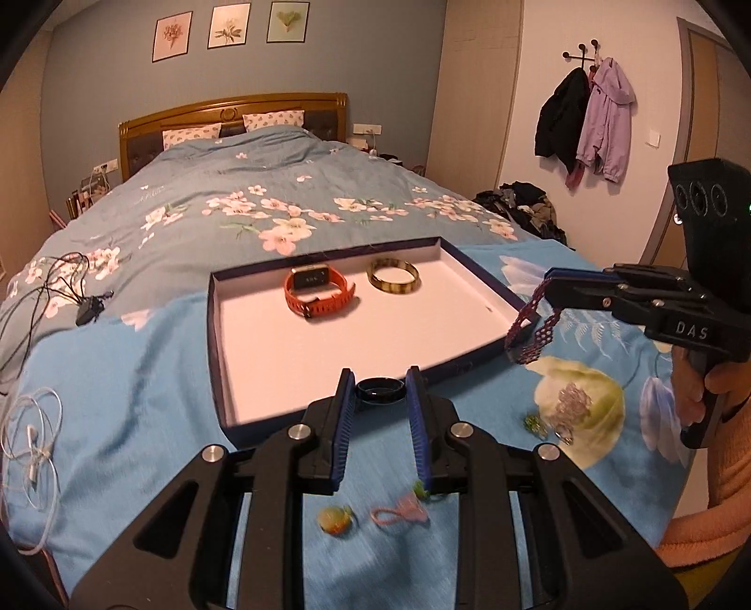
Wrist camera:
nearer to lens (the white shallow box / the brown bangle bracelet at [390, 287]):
The white shallow box
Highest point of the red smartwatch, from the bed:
2.5 cm
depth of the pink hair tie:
14.5 cm
